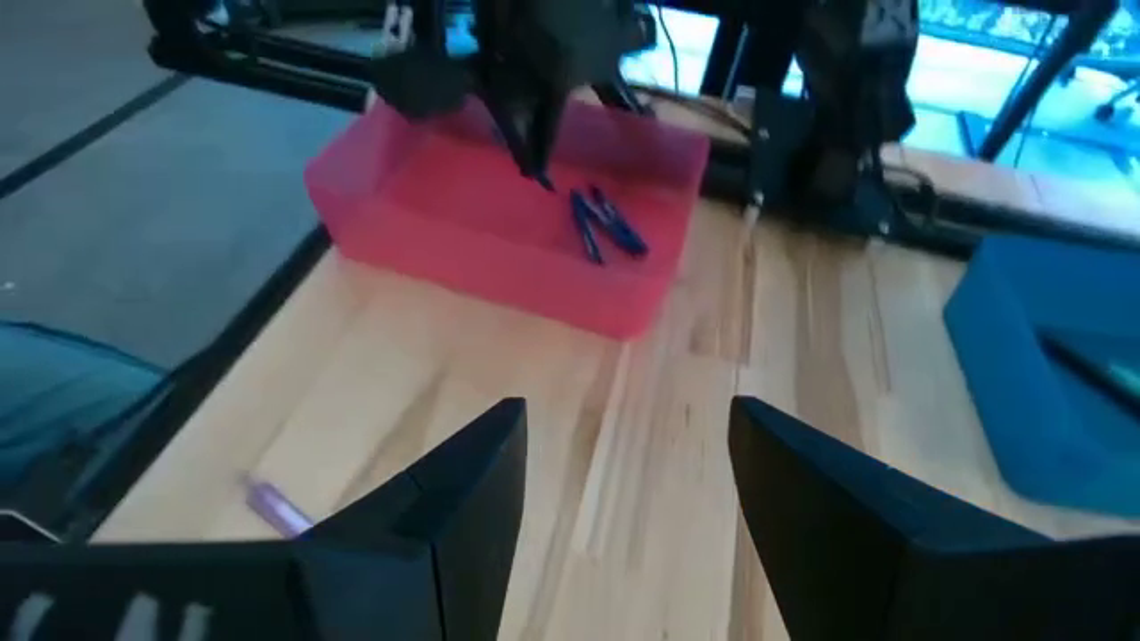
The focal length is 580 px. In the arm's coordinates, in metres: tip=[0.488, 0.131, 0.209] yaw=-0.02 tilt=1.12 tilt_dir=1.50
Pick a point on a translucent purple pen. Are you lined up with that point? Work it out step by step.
Translucent purple pen: pixel (268, 501)
Where the gripper would land if lowered straight down: below the image
Error right in the image ≈ -0.153 m
Error up in the image ≈ 0.076 m
Image right, in the arm's axes = (cos(yaw), sin(yaw)) = (cos(-0.02), sin(-0.02)) = (1.000, -0.020)
Image up, in the arm's axes = (-sin(yaw), cos(yaw)) = (0.020, 1.000)
Move = error right · image right + error up · image up = -0.153 · (1.000, -0.020) + 0.076 · (0.020, 1.000) = (-0.151, 0.079) m
Target = tip + move = (0.488, 0.131) + (-0.151, 0.079) = (0.337, 0.210) m
Length of the move = √((-0.151)² + 0.079²) = 0.170 m
Lined up (within 0.02 m)? 0.170 ≥ 0.02, so no
